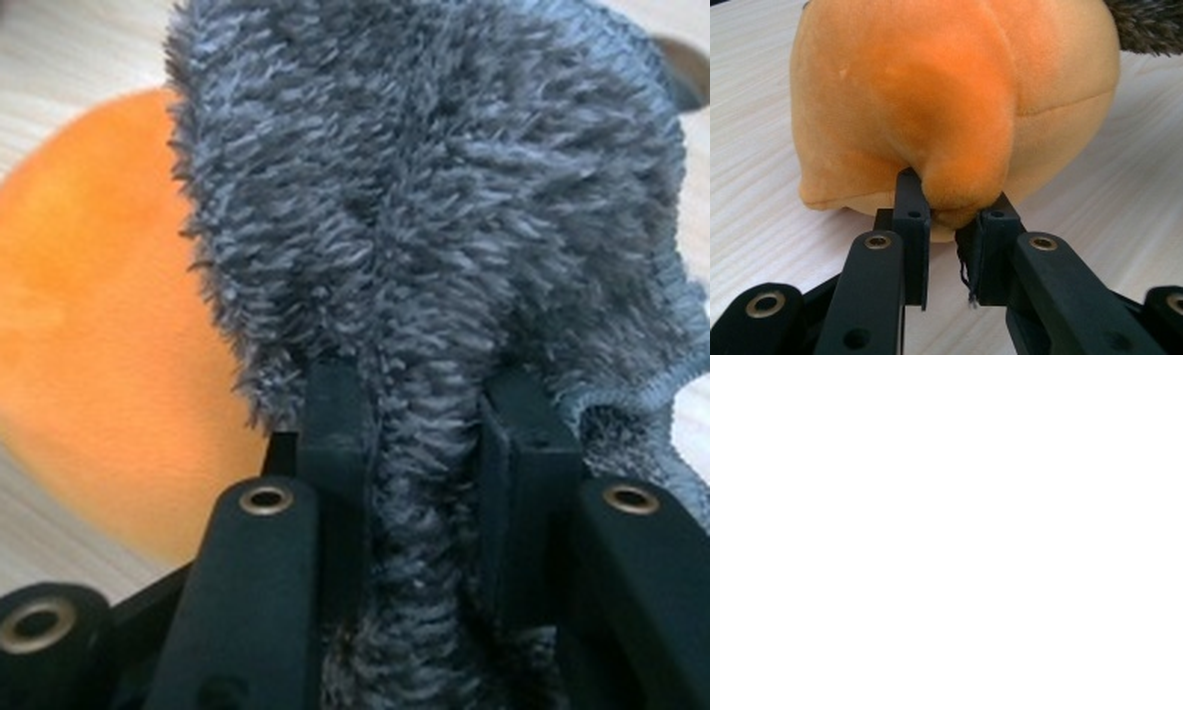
Answer this for the image: point (1043, 72) closer to the camera than point (783, 326)? Nope.
Which of the small rounded orange nub at pixel (957, 184) and point (759, 102) is at the front, depth-wise? The small rounded orange nub at pixel (957, 184).
How far is point (911, 200) from where the picture was taken (cm)? 7.9 centimeters.
What's the depth to point (771, 19) (cm)? 28.7 centimeters.
Does point (1030, 279) lie beyond 14 centimeters of the camera? Nope.
